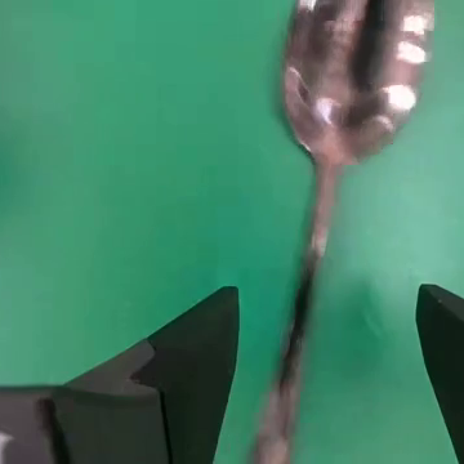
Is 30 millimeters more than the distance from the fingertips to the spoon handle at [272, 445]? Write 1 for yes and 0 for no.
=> 0
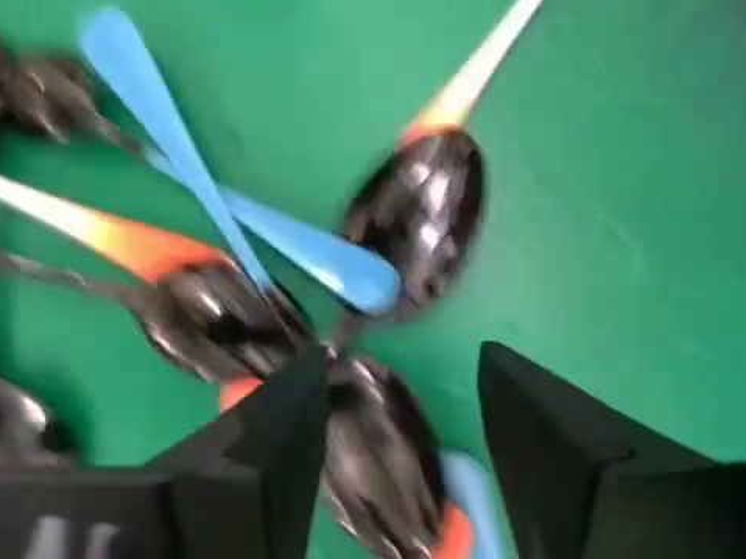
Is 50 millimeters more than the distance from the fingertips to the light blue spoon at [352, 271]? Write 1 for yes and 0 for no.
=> 0
